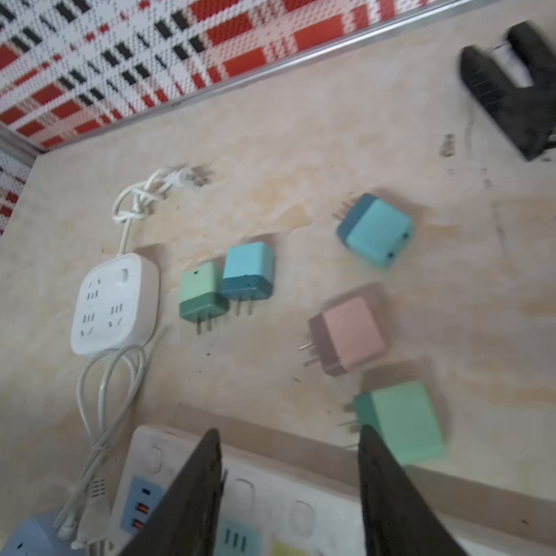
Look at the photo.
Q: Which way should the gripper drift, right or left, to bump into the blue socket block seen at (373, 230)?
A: right
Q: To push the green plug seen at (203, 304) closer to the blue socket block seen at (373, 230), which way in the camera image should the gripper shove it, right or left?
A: right
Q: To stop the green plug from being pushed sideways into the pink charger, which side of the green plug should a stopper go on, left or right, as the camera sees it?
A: right
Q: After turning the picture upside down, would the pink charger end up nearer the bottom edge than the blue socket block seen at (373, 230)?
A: no
